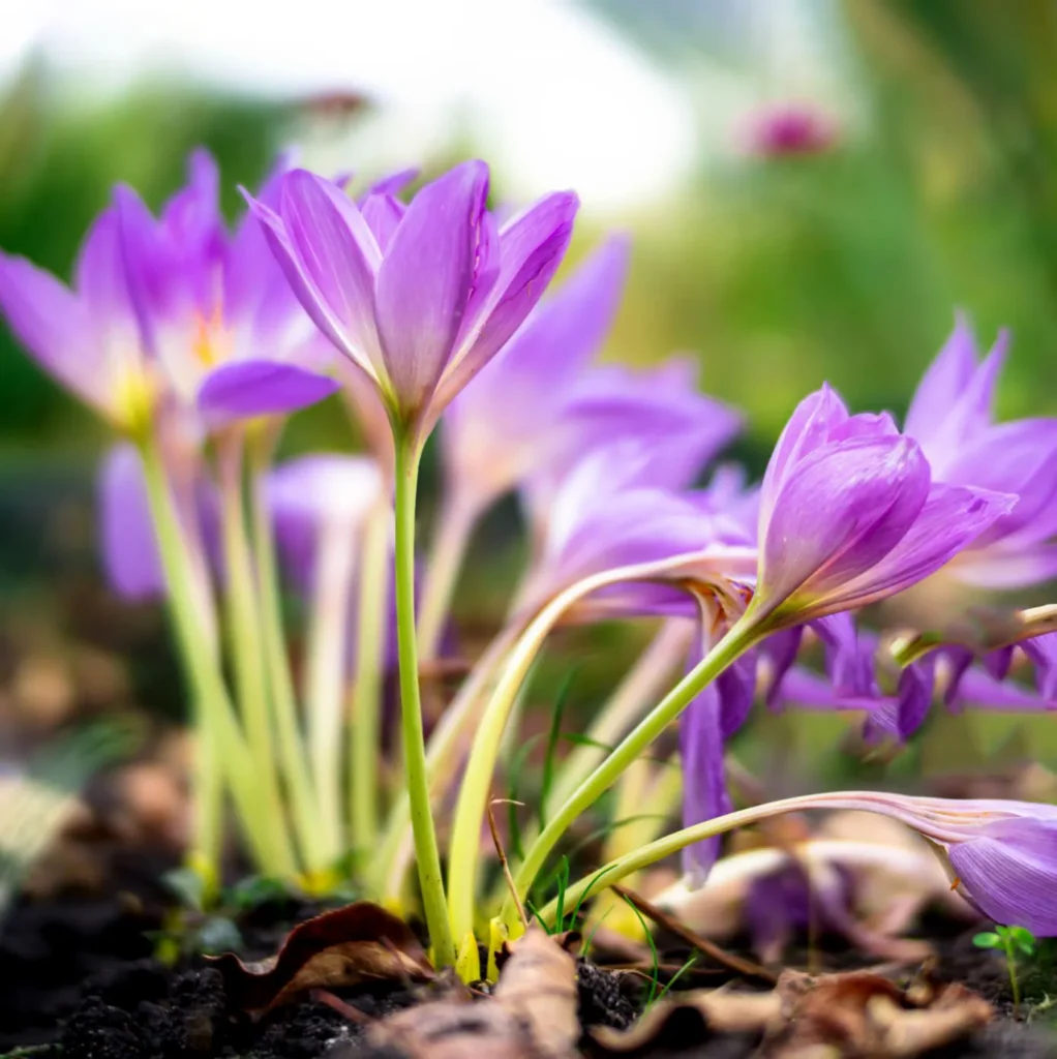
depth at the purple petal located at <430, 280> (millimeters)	353
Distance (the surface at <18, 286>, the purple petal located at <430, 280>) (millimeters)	154
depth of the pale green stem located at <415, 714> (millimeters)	364
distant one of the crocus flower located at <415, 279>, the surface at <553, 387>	surface at <553, 387>
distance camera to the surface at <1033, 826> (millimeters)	358
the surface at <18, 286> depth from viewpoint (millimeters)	460
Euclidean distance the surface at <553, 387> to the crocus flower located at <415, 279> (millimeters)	144
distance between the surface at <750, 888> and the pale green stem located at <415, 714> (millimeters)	170
